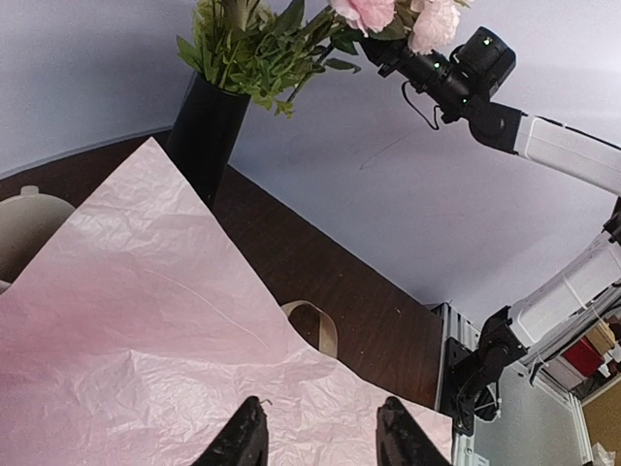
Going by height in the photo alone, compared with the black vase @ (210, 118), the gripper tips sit lower.
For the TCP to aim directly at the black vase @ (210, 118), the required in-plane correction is 0.129 m left and 0.075 m up.
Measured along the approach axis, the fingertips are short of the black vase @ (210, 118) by 0.307 m.
